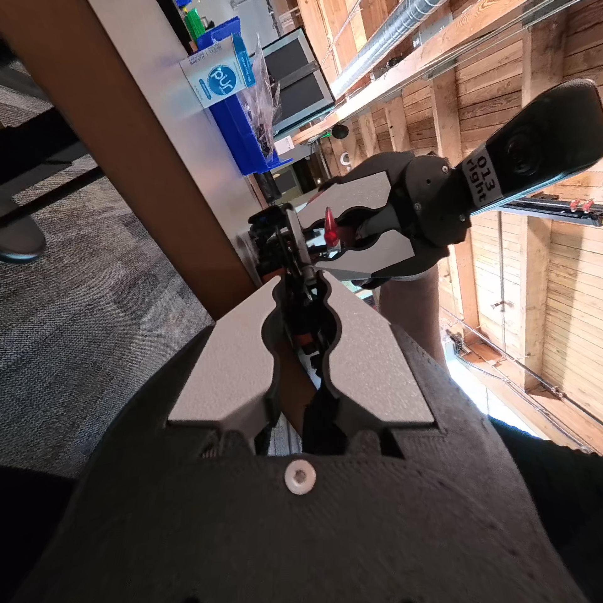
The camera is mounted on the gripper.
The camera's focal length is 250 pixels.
### dist the blue bin at 238,130 to the point at 561,502?
67 centimetres

### Judging from the image, how far is the point at 586,460 from the model at 290,241?
44 centimetres

### I'd like to know the distance between the point at 546,558 and the point at 252,125.
60 centimetres

### How far away from the viewer does the point at 28,22 sit?
8 centimetres

